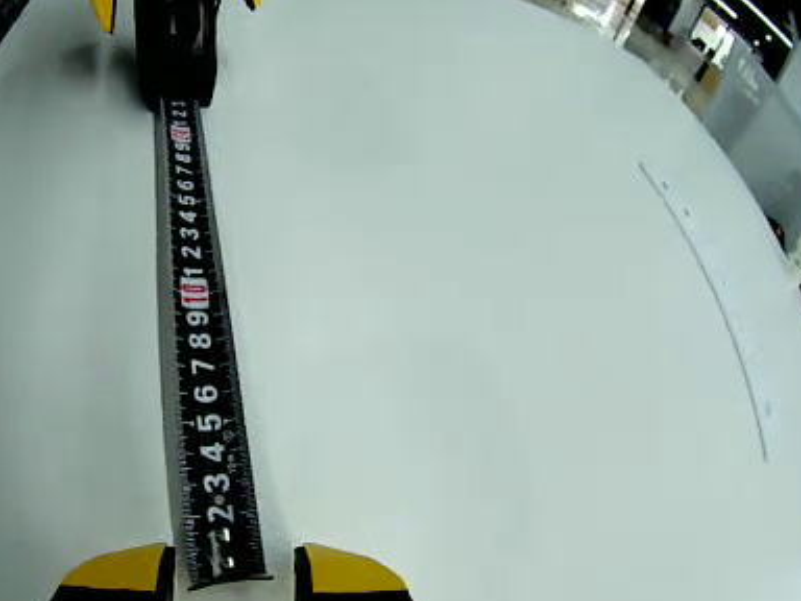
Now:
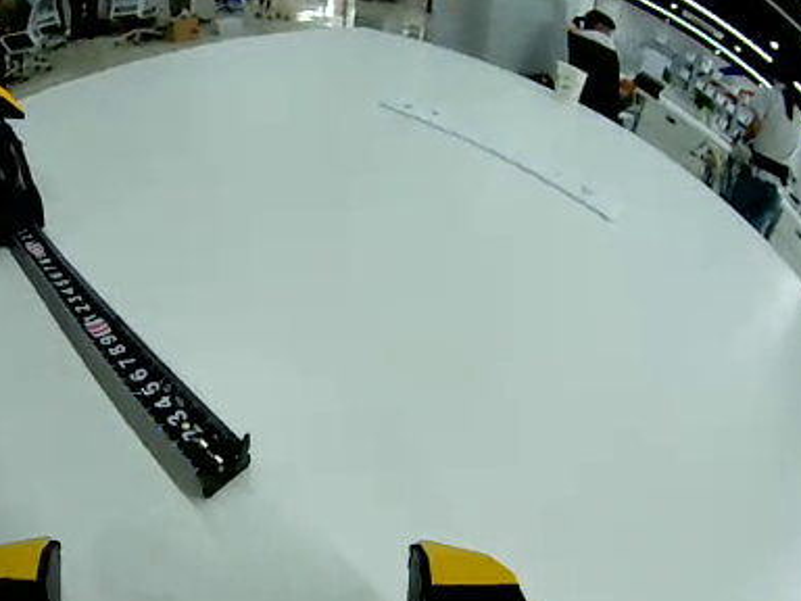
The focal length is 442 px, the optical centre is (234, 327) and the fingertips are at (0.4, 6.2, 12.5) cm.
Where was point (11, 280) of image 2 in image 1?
[139, 159]
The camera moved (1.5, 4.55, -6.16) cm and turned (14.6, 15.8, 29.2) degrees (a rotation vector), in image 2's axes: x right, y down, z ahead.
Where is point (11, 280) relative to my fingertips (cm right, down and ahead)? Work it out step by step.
Match in image 1: (139, 159)
Lens distortion: large, but it has little effect on this depth
Corrected for the turn = (139, 159) rotated by (-14.6, -15.8, -29.2) degrees = (-37, 365)
Disparity in y = 365 - 280 = 85 px
Pixels from centre = 365 - 327 = 38 px
Depth = (focal length * move down - pixels from centre * move ahead) / disparity = (442 * 4.55 - 38 * (-6.16)) / 85 = (2011.1 - (-234.08)) / 85 = 2245.18 / 85 = 26.4 cm
Right of the camera: about -14.7 cm
Down from the camera: about -3.1 cm
Offset = (right, down, depth) - fingertips = (-14.7, -3.1, 26.4) - (0.4, 6.2, 12.5) = (-15.1, -9.3, 13.9) cm
Between the fingers? no
